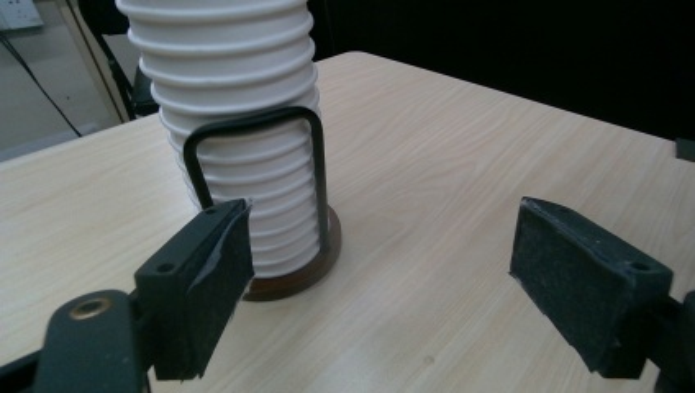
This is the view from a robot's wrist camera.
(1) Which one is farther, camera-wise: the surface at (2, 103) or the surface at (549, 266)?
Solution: The surface at (2, 103)
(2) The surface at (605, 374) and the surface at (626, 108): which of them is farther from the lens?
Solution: The surface at (626, 108)
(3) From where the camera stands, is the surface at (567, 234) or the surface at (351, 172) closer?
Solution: The surface at (567, 234)
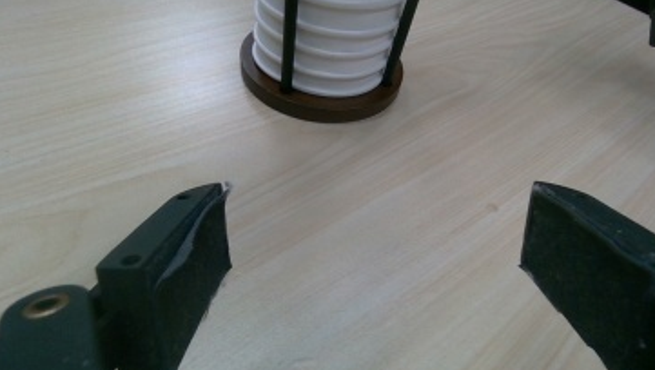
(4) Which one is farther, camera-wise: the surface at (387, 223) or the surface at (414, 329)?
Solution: The surface at (387, 223)
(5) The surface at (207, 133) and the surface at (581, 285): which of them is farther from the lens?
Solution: The surface at (207, 133)
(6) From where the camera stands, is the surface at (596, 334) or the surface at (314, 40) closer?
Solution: The surface at (596, 334)
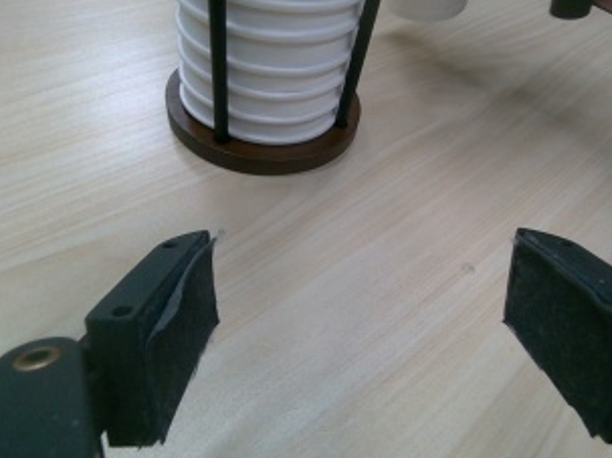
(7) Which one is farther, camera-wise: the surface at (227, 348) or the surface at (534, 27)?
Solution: The surface at (534, 27)
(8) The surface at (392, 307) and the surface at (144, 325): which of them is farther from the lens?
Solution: The surface at (392, 307)
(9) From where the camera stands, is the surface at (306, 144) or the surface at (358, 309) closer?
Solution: The surface at (358, 309)
